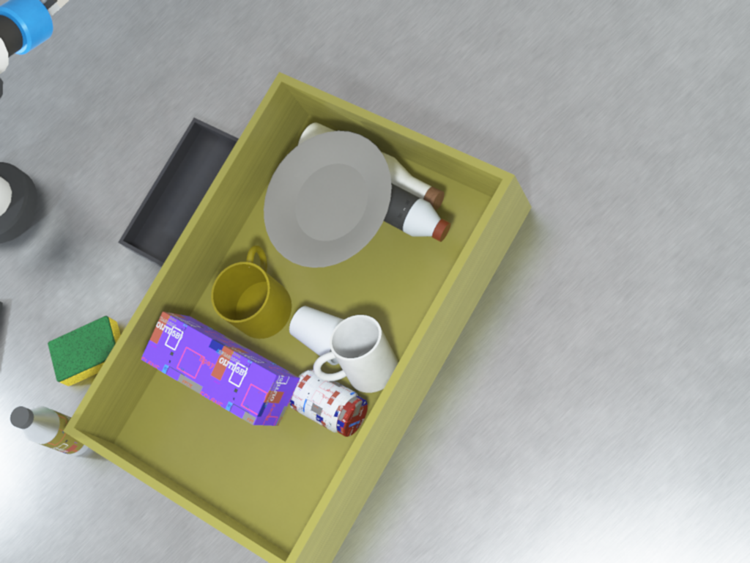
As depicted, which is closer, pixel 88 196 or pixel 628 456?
pixel 628 456

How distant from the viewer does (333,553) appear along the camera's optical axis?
5.746 ft

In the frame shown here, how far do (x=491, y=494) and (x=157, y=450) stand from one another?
1.650ft

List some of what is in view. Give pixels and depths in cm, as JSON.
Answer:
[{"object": "mug", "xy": [248, 296], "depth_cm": 191.6}]

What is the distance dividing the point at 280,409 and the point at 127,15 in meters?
0.784

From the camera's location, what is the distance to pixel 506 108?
1890 millimetres

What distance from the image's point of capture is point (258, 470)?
183.0 centimetres

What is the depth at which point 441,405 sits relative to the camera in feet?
5.843

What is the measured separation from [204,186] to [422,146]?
1.290ft

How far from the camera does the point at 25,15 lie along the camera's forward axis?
174.6 cm

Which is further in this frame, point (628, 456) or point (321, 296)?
point (321, 296)

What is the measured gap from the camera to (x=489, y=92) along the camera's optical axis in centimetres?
190.7

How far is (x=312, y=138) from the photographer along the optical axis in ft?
6.066

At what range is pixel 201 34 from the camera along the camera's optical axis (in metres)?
2.098

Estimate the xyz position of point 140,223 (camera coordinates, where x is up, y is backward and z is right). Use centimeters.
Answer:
(8.9, -200.8, -36.4)

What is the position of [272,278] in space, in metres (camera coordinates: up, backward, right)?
(0.004, -1.846, -0.147)

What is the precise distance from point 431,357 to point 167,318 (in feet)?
1.220

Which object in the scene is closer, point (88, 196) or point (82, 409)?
point (82, 409)
